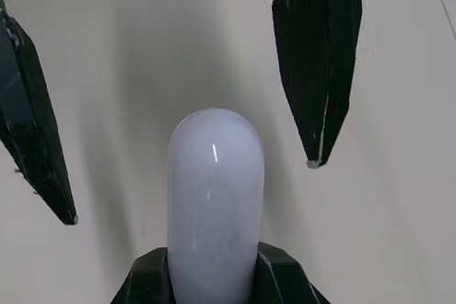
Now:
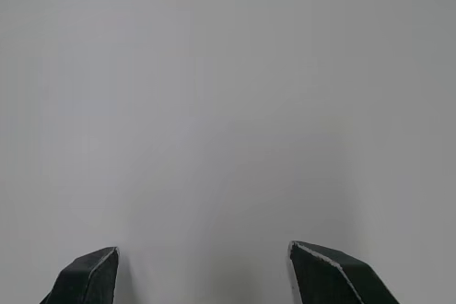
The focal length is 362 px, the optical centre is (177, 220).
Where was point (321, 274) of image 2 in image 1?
on the gripper
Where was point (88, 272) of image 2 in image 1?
on the gripper
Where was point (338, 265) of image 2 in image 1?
on the gripper
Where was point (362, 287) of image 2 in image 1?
on the gripper
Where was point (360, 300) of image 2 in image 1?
on the gripper
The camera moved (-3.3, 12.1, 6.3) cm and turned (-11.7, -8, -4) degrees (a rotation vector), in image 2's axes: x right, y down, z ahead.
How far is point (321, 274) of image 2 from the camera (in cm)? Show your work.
Match in image 1: it moves with the camera, so can't triangulate
Depth by eye ≈ 8.3 cm
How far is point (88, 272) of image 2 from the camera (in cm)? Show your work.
Match in image 1: it moves with the camera, so can't triangulate
Depth by eye ≈ 8.1 cm
